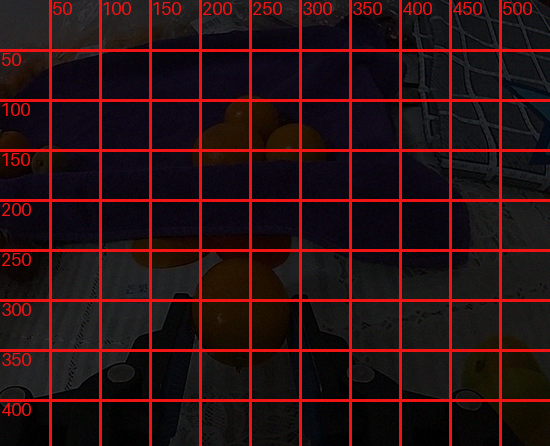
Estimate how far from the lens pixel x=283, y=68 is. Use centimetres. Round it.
29 cm

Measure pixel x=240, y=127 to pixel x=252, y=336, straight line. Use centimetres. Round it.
13 cm

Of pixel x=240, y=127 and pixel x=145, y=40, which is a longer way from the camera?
pixel x=145, y=40

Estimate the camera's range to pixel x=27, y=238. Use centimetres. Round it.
17 cm

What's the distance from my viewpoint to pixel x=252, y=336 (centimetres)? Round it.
10 cm

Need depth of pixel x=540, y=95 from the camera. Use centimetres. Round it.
22 cm

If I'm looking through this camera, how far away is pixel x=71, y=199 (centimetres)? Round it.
17 cm

